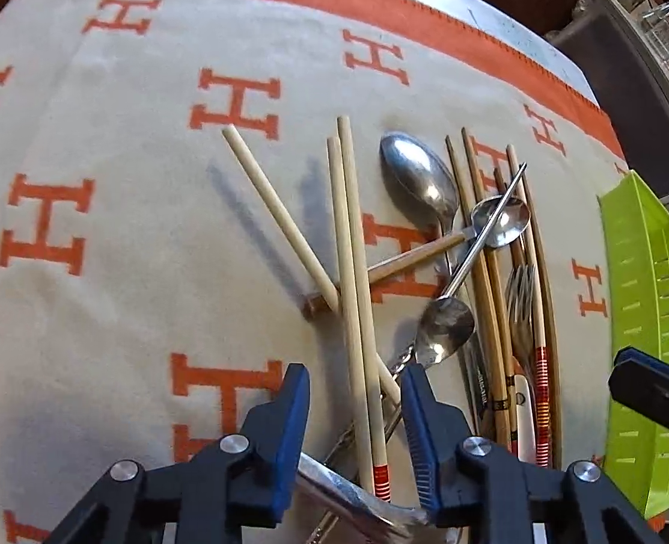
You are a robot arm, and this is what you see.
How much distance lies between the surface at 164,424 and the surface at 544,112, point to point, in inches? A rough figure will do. Around 15 inches.
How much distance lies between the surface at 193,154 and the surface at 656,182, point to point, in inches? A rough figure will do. Around 32 inches.
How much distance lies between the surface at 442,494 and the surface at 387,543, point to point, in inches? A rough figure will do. Around 3 inches.
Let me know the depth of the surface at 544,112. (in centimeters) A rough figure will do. Around 29 centimeters.
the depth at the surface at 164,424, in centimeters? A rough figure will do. Around 12 centimeters.
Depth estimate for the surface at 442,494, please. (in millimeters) Around 66 millimeters.
